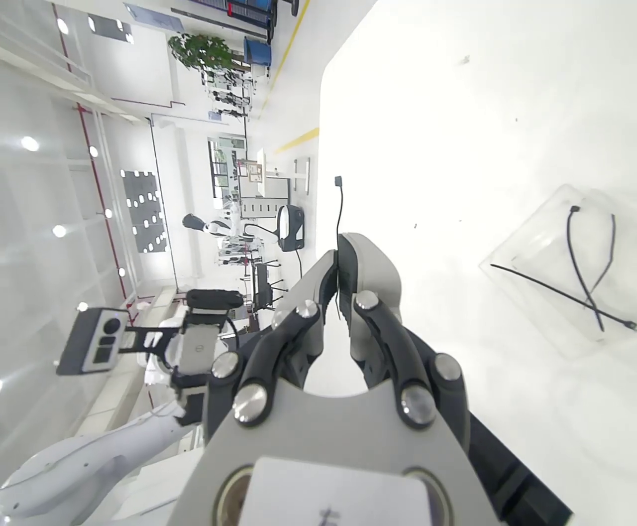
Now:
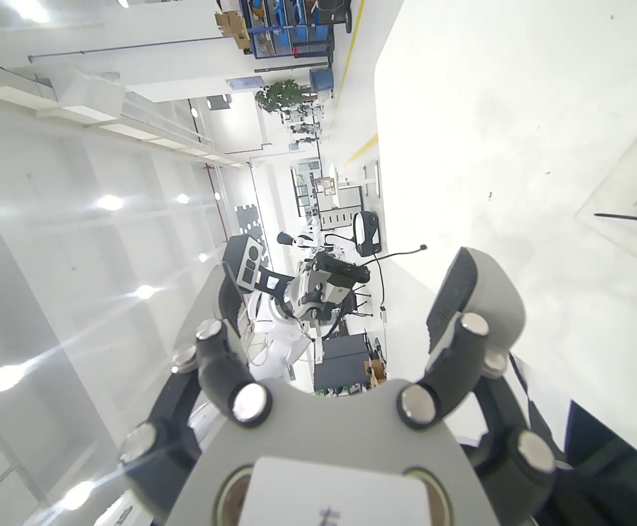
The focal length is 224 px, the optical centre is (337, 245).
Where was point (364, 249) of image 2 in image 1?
[286, 244]
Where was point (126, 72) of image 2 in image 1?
out of view
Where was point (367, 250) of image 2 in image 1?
[289, 245]
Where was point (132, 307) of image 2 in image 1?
out of view
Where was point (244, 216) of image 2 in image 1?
[134, 185]
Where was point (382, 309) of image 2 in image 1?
hidden
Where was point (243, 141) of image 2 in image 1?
[142, 90]
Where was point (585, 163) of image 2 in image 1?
[490, 224]
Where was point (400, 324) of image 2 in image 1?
hidden
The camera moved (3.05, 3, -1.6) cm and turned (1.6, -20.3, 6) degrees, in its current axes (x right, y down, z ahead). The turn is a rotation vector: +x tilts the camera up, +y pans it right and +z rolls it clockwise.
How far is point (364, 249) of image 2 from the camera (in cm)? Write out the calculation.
Match in image 1: (286, 244)
Lens distortion: small
Corrected for the turn = (286, 244) rotated by (-1.6, 20.3, -6) degrees = (367, 251)
Parallax in x = 367 - 364 = 3 px, too small to triangulate
Depth ≈ 312.8 cm
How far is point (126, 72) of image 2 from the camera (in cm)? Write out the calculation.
Match in image 1: out of view, so can't triangulate
Depth ≈ 392.2 cm
